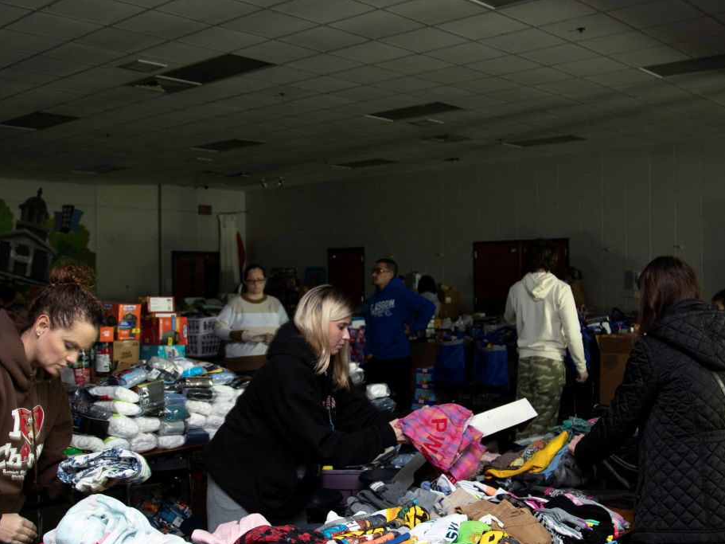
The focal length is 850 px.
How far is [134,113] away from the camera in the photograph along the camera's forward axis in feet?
31.0

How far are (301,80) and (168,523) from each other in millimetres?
4817

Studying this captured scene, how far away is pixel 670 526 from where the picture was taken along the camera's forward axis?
2563 mm

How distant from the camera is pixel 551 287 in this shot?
248 inches

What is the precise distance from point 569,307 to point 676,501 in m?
3.76

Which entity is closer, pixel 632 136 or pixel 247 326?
pixel 247 326

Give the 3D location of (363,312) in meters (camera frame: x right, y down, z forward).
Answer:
(0.01, 0.41, 8.61)

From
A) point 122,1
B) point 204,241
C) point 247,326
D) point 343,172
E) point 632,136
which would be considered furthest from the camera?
point 204,241

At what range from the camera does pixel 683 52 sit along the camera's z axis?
7029mm

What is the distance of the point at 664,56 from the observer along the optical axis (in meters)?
7.16

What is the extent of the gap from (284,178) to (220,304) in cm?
261

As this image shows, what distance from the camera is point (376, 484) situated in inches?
126

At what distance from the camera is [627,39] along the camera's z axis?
21.8 ft

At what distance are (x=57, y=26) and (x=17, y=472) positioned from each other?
4569mm

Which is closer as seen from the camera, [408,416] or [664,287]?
[664,287]

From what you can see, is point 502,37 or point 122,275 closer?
point 502,37

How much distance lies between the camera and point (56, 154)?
12284mm

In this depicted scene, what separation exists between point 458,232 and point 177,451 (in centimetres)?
1020

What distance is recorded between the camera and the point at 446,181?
14496mm

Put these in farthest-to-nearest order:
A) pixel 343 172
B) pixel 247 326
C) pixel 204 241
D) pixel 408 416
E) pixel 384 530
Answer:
pixel 204 241
pixel 343 172
pixel 247 326
pixel 408 416
pixel 384 530

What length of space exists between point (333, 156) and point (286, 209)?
4.55 metres

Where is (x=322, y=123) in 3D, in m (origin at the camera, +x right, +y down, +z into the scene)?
(-0.47, -1.77, 10.15)

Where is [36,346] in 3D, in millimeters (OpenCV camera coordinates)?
(-987, 227, 2584)
